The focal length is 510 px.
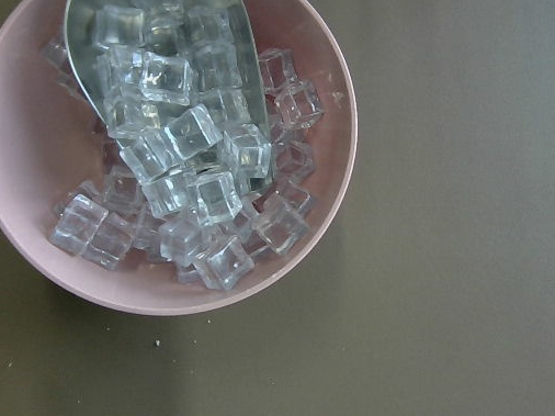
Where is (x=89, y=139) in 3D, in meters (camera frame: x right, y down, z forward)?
(-0.125, -0.046, 0.343)

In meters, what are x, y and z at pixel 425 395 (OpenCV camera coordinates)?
(0.106, 0.134, 0.362)

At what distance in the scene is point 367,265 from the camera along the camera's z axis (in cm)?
36.6

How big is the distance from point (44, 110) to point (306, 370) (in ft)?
0.794

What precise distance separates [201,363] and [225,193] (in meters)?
0.145

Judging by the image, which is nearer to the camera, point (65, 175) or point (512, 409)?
point (65, 175)

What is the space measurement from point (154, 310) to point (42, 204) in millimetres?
98

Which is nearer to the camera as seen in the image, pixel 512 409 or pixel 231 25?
pixel 231 25

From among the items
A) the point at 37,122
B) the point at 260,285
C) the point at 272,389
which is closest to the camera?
the point at 260,285

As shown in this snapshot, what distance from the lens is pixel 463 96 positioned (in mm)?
376

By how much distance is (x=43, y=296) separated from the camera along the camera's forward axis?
0.356 metres

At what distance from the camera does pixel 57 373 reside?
353 millimetres

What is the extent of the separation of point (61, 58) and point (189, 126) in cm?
9.6

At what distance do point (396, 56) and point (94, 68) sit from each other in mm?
216

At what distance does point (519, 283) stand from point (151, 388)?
0.898 feet

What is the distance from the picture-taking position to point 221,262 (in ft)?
0.916

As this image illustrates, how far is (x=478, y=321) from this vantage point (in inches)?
14.44

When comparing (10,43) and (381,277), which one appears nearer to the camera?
(10,43)

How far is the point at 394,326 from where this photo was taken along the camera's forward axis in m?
0.364

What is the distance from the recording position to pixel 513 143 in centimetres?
37.6

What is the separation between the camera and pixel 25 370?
352mm

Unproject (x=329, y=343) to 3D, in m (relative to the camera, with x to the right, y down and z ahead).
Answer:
(0.037, 0.096, 0.362)

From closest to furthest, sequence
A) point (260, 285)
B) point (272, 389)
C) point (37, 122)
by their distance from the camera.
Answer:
point (260, 285) < point (37, 122) < point (272, 389)
